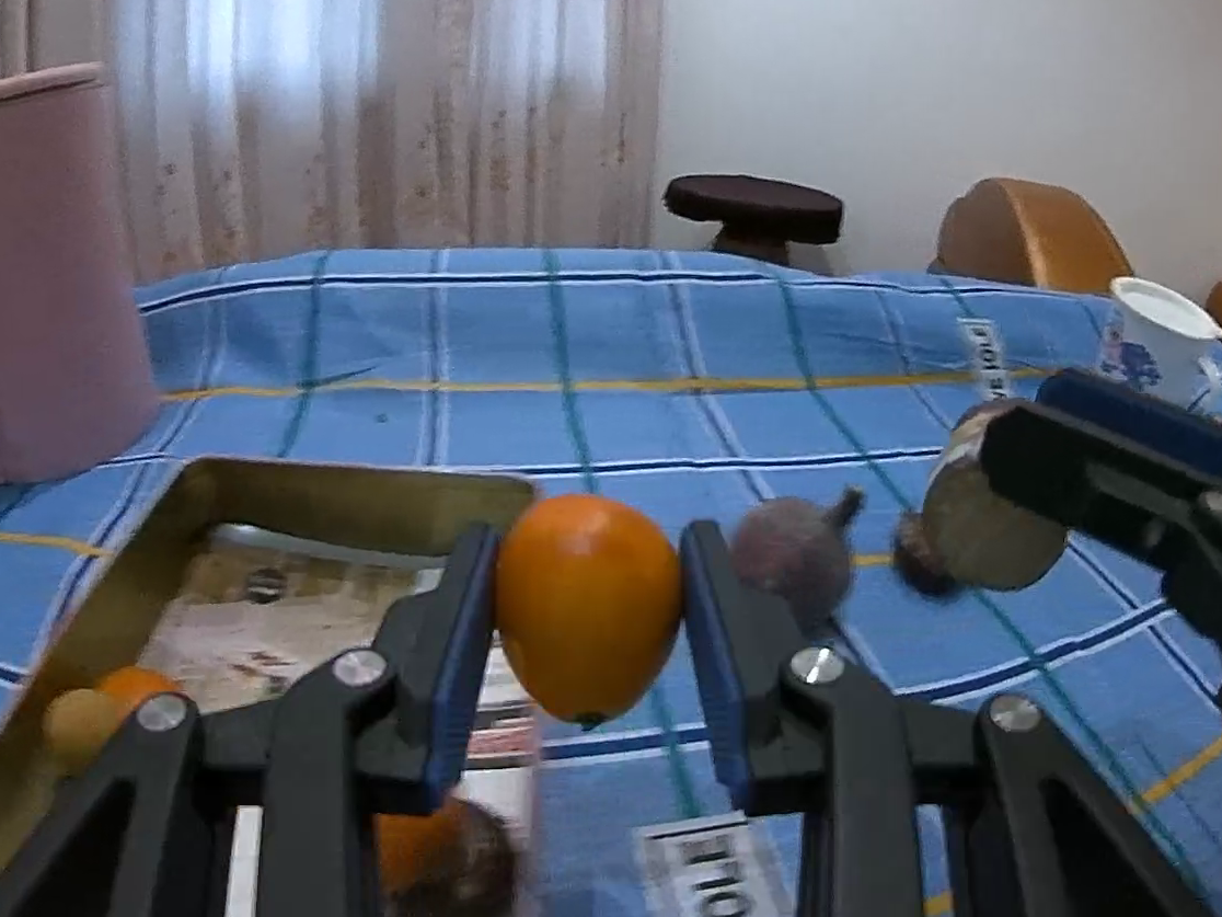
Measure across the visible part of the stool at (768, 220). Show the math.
Physical span ≈ 58.0 cm
Edge pixels: (663, 198), (839, 235)
Apparent span = √((839 − 663)² + (235 − 198)²) = 180 px
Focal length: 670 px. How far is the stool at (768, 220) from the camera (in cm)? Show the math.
Depth = focal length × physical span ÷ apparent span = 670 × 58.0 ÷ 180 = 215.9 cm
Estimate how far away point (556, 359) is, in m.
0.405
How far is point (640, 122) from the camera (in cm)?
235.1
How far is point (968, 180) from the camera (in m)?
2.160
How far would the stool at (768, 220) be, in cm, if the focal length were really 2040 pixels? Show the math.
Depth = focal length × physical span ÷ apparent span = 2040 × 58.0 ÷ 180 = 657.3 cm
